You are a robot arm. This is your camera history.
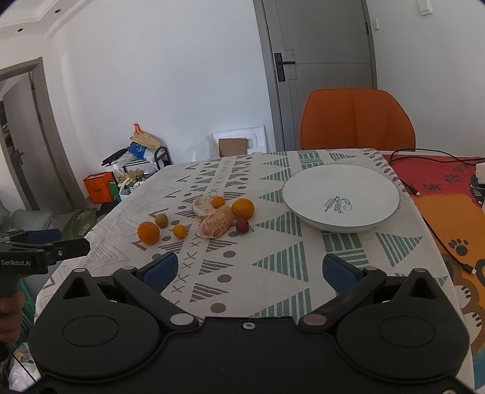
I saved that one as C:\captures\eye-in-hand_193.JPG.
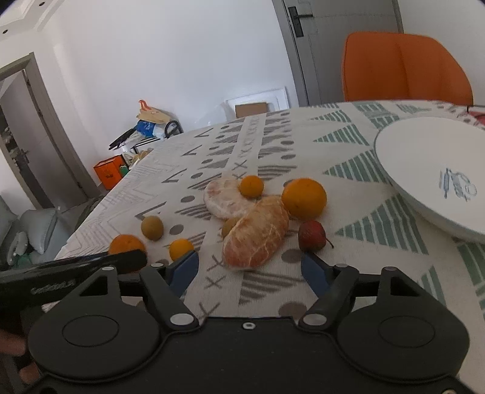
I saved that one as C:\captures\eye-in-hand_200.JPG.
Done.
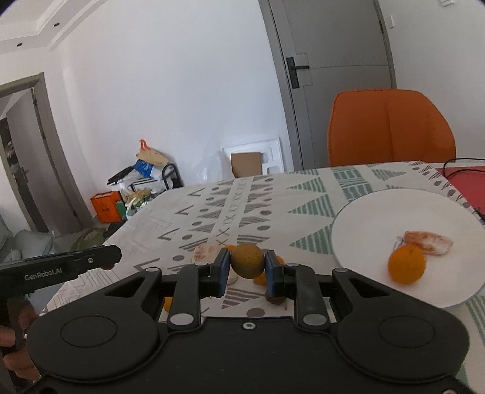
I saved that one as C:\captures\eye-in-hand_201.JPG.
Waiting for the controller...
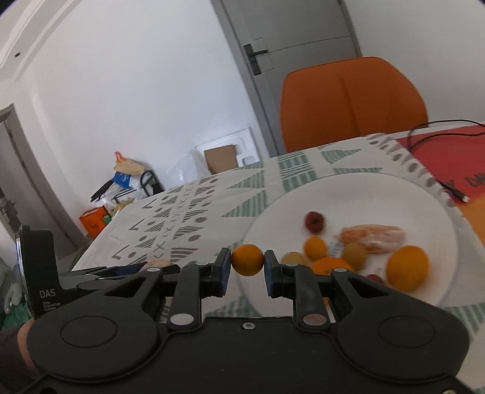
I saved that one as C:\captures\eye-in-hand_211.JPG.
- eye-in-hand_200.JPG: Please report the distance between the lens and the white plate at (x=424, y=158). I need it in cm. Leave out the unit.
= 19
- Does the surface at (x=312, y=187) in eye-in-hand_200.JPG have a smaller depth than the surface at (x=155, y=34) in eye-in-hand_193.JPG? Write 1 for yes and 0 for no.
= 1
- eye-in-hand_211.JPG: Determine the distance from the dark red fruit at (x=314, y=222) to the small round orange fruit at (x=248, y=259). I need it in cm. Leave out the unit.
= 13
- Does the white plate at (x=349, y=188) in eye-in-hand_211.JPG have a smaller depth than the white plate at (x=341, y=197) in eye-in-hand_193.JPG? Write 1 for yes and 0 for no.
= 1
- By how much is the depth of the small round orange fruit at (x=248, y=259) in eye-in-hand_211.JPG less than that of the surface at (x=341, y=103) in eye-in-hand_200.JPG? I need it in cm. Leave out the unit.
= 27
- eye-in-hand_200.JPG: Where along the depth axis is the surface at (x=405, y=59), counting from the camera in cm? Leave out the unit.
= 48
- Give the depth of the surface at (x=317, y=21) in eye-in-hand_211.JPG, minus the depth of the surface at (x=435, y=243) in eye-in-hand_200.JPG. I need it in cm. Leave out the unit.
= 99
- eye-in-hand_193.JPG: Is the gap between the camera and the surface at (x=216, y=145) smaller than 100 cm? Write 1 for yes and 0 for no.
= 0
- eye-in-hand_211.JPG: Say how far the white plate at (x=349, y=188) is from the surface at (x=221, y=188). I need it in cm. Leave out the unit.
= 24
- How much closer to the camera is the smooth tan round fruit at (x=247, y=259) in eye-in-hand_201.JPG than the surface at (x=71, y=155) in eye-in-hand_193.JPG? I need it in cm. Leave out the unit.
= 193
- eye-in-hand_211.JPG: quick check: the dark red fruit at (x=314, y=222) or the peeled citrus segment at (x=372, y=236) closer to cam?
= peeled citrus segment
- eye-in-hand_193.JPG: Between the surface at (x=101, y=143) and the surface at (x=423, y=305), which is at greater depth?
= surface at (x=101, y=143)
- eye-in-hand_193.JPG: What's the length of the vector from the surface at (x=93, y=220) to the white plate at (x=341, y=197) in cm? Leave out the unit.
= 241
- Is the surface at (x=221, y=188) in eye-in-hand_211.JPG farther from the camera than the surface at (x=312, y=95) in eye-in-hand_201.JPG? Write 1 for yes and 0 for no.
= 0
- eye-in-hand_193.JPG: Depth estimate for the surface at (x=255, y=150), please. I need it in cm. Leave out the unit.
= 185
